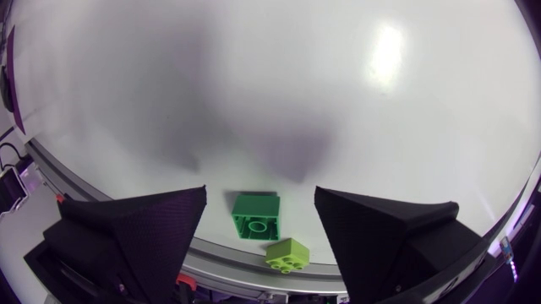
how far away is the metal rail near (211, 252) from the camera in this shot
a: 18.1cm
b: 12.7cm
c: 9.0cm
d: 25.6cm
a

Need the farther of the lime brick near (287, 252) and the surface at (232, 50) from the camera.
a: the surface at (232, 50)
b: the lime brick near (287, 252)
b

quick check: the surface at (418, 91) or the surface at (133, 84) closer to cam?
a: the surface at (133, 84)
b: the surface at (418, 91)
b

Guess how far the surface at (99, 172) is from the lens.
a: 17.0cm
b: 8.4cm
a

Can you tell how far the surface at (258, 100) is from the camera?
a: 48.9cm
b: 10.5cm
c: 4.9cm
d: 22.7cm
b

